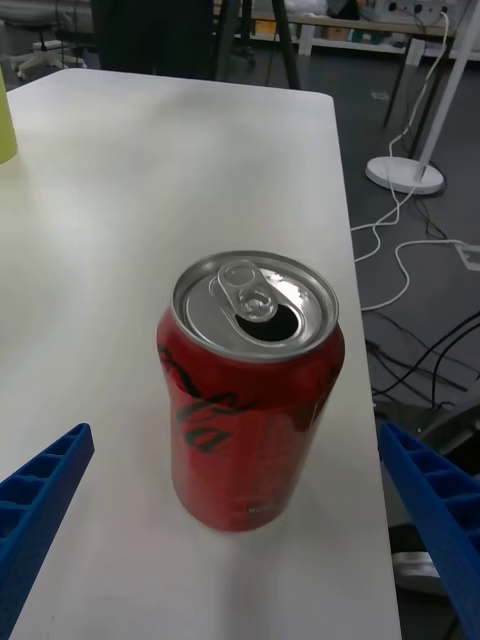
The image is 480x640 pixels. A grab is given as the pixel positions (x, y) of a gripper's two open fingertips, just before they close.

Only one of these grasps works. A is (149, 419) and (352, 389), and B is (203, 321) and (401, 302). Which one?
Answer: A

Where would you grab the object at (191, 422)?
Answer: [[132, 352], [363, 377]]

